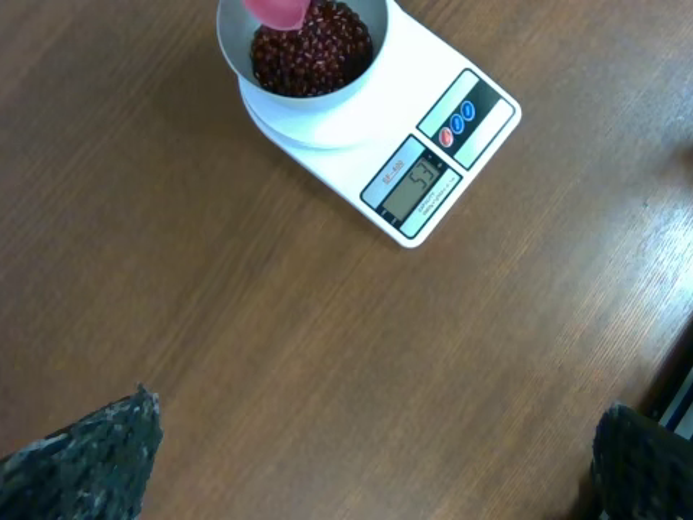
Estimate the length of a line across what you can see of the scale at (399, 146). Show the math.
Real size ~ 15.4 cm
Edge pixels: (317, 178), (432, 33)
Size in the image = sqrt((432 - 317)**2 + (178 - 33)**2) = 185 px
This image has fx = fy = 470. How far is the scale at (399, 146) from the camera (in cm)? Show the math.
Depth = focal length * real size / size in the image = 470 * 15.4 / 185 = 39.1 cm
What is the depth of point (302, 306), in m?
0.38
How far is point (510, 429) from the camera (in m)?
0.37
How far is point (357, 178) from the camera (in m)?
0.37
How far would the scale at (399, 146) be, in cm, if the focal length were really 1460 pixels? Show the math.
Depth = focal length * real size / size in the image = 1460 * 15.4 / 185 = 121.5 cm
